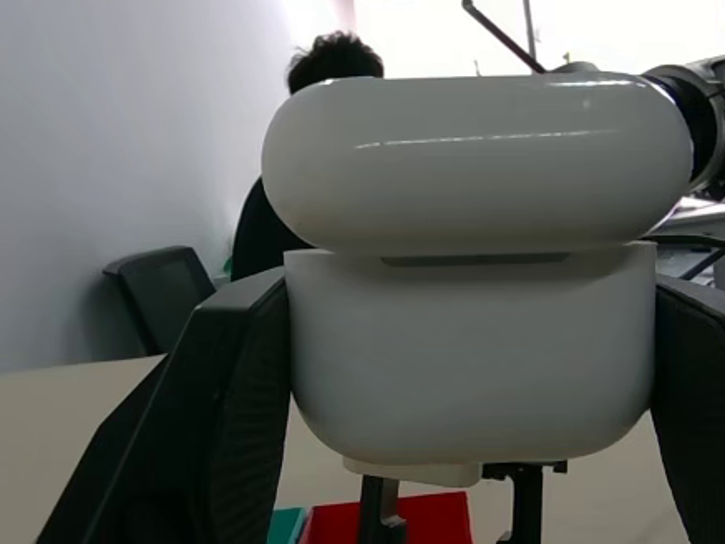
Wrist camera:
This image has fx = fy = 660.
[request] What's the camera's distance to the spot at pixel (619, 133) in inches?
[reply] 2.9
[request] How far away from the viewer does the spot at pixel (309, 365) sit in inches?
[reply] 3.6
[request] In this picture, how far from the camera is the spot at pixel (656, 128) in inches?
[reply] 2.9
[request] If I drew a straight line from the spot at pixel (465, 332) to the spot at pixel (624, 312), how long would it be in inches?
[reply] 0.8
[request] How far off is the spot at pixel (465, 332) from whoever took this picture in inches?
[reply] 3.4
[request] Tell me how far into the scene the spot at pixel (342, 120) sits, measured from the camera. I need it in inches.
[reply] 3.1
